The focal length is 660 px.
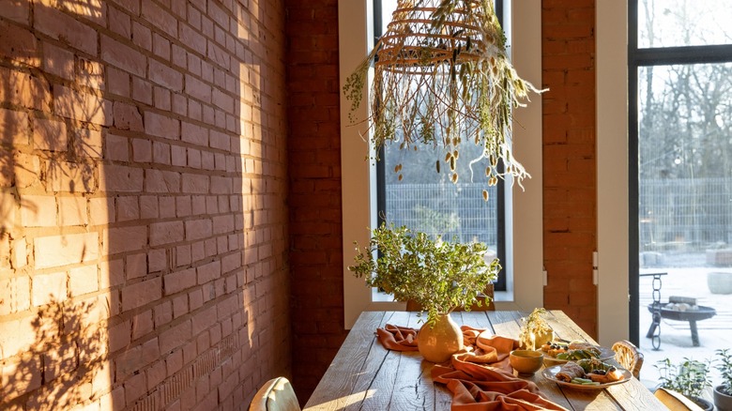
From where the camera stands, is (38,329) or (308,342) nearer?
(38,329)

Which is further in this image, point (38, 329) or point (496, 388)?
point (496, 388)

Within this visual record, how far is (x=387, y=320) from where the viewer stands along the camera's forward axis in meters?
3.03

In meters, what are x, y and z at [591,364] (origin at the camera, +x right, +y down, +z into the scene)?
(0.70, 0.49, 2.04)

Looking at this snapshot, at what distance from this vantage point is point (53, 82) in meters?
1.55

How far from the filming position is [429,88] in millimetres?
2344

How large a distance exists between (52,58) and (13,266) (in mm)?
494

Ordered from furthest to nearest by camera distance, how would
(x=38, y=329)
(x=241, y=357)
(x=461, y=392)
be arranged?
(x=241, y=357) > (x=461, y=392) > (x=38, y=329)

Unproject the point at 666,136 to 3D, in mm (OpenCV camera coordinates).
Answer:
(1720, -394, 3779)

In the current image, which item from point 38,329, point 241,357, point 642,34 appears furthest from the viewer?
point 642,34

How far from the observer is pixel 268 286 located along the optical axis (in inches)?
133

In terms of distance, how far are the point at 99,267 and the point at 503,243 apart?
8.90 ft

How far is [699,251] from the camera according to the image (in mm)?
3773

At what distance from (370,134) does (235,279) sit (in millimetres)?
1257

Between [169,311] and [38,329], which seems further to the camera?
[169,311]

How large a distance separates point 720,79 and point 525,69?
3.75ft

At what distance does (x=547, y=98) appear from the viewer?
3662 mm

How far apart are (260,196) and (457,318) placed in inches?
44.0

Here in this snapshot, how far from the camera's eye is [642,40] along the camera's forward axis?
148 inches

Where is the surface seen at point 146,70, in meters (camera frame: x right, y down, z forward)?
(-0.68, -0.42, 2.04)

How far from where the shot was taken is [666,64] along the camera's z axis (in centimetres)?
375

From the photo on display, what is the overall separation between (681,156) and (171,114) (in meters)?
2.90

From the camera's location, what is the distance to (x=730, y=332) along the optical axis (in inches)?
147
